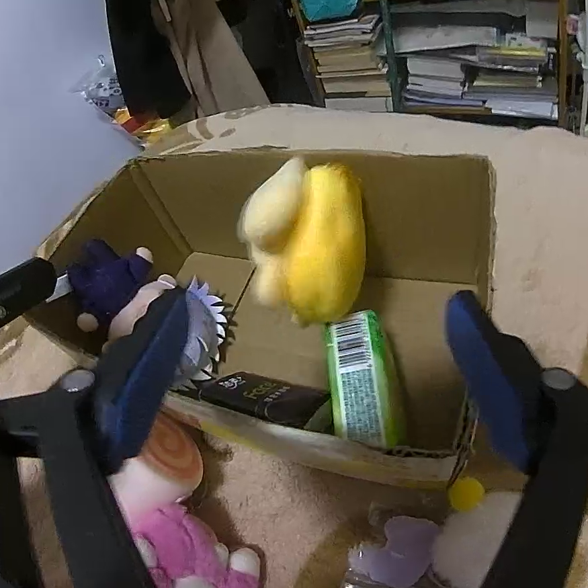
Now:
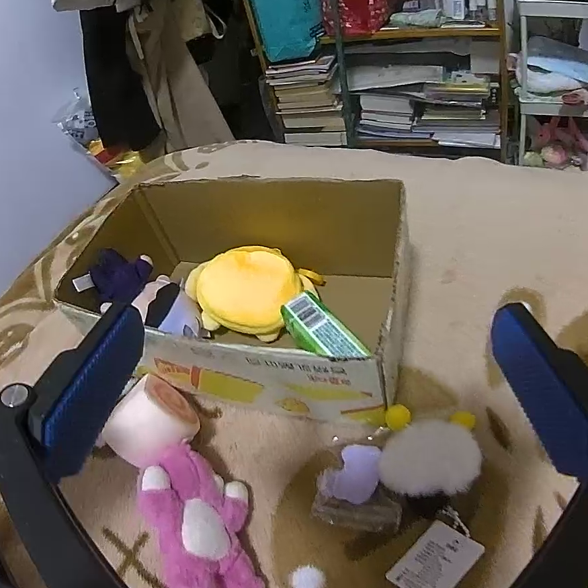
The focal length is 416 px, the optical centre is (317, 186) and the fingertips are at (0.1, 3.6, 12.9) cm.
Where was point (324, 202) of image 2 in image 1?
[379, 181]
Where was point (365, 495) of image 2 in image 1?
[410, 580]
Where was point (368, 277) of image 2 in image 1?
[444, 282]
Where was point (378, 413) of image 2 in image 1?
[439, 484]
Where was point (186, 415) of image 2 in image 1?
[183, 466]
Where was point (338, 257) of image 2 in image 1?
[402, 253]
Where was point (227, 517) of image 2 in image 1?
out of view
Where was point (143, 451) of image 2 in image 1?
[126, 513]
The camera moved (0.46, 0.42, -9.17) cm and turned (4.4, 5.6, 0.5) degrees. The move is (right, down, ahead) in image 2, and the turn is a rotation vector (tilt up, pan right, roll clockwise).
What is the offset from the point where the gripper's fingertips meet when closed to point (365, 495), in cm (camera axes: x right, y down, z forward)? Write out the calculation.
Match in image 1: (410, 580)
Lens distortion: too large to triangulate
Depth by eye ≈ 20.9 cm
Right of the camera ≈ 3.1 cm
Down from the camera ≈ 19.6 cm
From the fingertips = (right, down, depth) − fingertips = (3.1, 19.6, 20.9) − (0.1, 3.6, 12.9) = (3.0, 16.0, 8.0) cm
Would the fingertips close on that exact spot? no
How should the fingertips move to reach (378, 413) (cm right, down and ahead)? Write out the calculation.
Match in image 1: (439, 484)
Lens distortion: too large to triangulate
Depth by eye ≈ 23.5 cm
Right of the camera ≈ 3.8 cm
Down from the camera ≈ 14.5 cm
From the fingertips = (right, down, depth) − fingertips = (3.8, 14.5, 23.5) − (0.1, 3.6, 12.9) = (3.7, 10.9, 10.6) cm
Would the fingertips close on that exact spot? no
